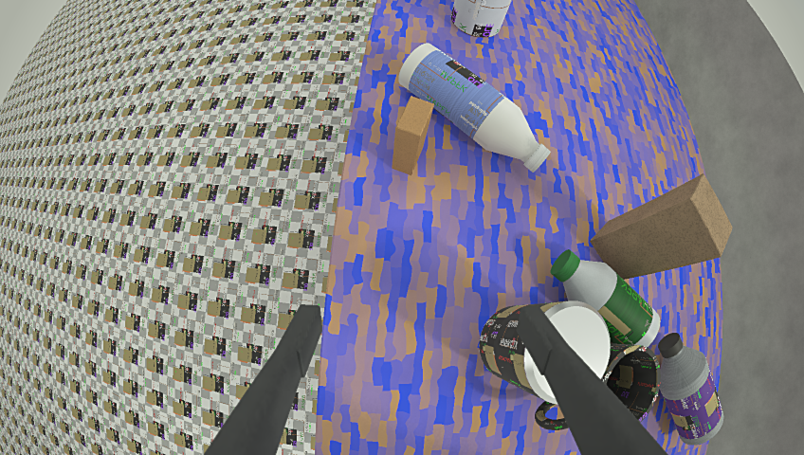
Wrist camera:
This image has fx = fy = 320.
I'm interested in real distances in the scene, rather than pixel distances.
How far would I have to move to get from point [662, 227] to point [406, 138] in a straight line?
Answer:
~9.5 inches
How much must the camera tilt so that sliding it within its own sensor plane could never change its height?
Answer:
~15 degrees
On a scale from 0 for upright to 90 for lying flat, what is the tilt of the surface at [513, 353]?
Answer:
~0 degrees
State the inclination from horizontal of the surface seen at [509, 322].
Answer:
~90 degrees
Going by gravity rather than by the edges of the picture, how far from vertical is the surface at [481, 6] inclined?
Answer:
~0 degrees
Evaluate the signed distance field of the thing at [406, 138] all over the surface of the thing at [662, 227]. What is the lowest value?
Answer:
~8.4 inches
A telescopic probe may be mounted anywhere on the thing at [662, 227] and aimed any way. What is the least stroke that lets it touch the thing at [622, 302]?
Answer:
~0.5 inches
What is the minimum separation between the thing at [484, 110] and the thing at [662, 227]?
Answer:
~4.1 inches
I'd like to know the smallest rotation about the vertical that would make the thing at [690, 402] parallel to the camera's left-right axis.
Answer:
~56 degrees
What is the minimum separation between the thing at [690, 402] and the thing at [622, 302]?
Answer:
~1.7 inches
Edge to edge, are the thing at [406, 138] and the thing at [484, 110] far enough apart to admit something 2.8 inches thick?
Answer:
No
